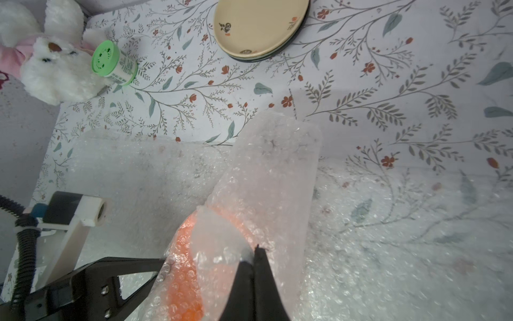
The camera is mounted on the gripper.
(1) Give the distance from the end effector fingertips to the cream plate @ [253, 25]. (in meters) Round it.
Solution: 0.32
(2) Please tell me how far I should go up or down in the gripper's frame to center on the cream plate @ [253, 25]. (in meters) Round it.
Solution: up by 0.14
